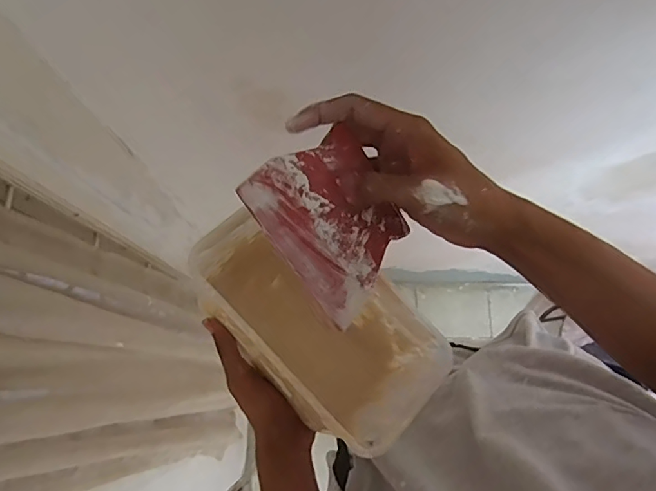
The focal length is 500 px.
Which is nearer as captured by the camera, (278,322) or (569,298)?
(569,298)

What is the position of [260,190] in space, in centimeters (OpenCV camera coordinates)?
(-4.3, -3.5, 31.8)

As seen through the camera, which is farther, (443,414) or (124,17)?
(124,17)

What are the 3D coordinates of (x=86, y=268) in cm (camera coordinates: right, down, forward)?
(-35.9, 3.4, 74.2)

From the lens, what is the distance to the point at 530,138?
95.8 cm

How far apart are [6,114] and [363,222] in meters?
0.489

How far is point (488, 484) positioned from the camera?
1.058ft

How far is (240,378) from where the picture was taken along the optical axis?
0.444 meters

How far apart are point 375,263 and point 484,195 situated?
9.4cm

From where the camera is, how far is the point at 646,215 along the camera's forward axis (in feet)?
3.826

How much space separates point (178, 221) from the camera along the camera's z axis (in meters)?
1.212

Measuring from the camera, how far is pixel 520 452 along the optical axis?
1.092 feet

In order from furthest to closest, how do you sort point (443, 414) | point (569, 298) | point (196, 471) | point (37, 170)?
point (196, 471) > point (37, 170) > point (443, 414) > point (569, 298)

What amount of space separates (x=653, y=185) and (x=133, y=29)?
3.387 feet

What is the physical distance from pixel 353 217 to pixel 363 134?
6.4 centimetres

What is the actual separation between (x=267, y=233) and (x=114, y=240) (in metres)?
0.638

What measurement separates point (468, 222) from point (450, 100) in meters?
0.545

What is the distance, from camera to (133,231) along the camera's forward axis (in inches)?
36.38

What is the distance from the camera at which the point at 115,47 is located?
641 mm

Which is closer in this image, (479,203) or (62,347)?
(479,203)

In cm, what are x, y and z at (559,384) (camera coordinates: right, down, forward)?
(20.8, 12.5, 44.7)

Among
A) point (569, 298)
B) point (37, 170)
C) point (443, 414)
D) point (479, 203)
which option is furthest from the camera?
point (37, 170)

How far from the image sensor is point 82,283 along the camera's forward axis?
0.744 m
